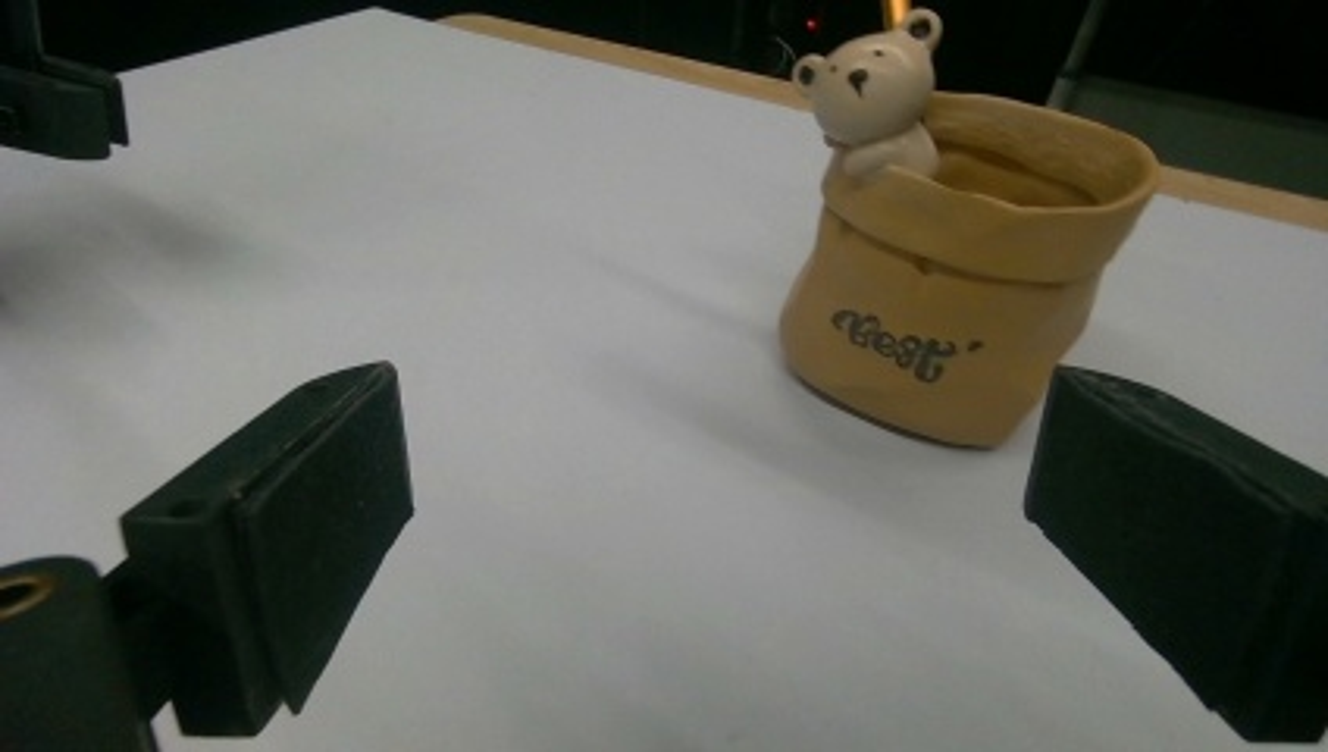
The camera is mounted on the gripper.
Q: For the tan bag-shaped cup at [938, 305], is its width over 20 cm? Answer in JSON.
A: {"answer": false}
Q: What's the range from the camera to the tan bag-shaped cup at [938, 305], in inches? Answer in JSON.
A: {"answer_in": 7}
